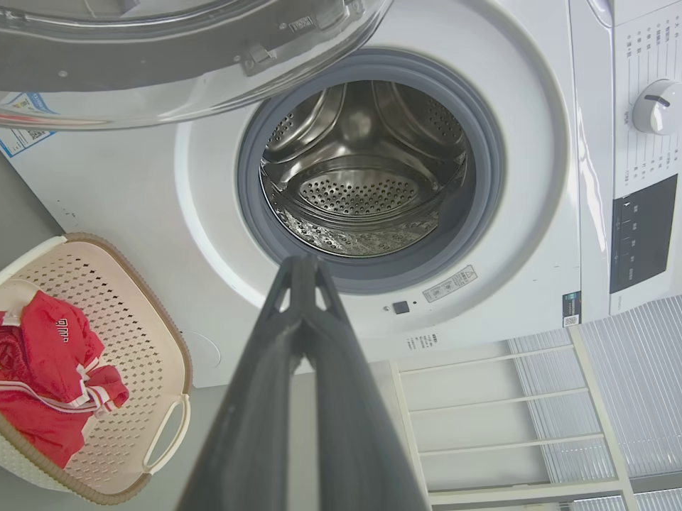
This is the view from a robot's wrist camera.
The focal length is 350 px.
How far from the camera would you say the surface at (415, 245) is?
54.8 cm

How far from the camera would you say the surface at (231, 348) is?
63.4 cm

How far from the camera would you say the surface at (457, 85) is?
39.2 cm

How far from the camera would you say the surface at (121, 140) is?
42.2 cm

